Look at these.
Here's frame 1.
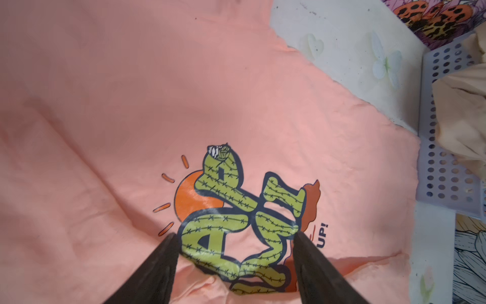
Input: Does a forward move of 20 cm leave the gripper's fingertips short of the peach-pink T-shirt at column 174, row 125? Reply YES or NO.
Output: NO.
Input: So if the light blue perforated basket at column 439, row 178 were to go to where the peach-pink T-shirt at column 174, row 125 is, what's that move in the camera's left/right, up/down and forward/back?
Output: 44.3 cm to the left / 7.7 cm up / 14.8 cm back.
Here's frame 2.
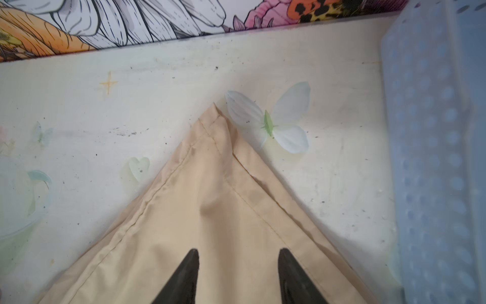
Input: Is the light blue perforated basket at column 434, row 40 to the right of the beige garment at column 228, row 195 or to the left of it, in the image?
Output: Right.
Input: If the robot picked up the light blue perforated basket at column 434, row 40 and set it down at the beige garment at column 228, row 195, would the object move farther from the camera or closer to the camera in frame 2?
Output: Farther.
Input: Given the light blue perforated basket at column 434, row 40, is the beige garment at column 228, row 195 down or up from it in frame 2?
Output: Down.
